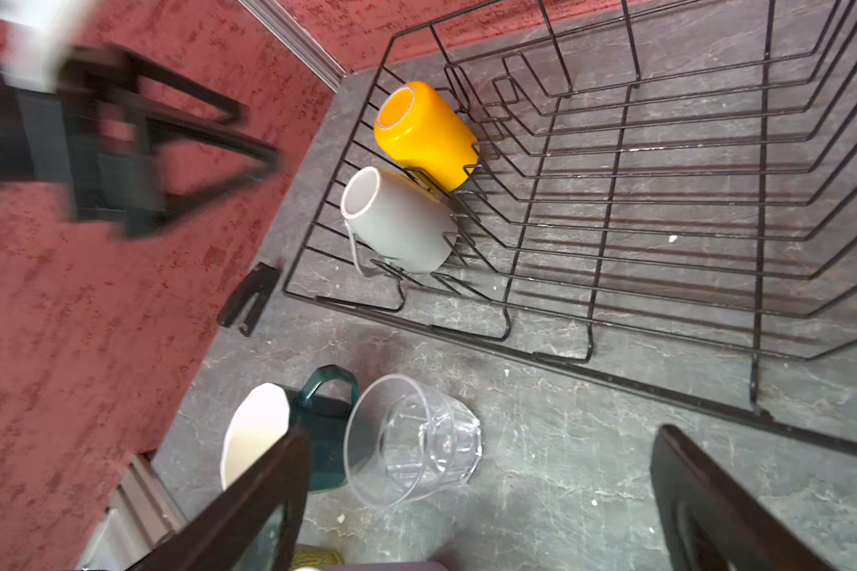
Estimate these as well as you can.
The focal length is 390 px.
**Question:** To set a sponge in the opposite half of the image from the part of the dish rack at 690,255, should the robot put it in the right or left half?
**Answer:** Left.

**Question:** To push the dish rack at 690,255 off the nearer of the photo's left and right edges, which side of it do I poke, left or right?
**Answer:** Left.

